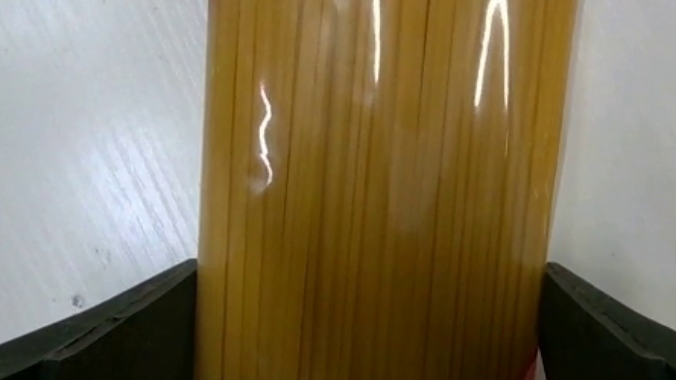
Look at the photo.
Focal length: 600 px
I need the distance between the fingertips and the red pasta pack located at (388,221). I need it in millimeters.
Roughly 39 mm

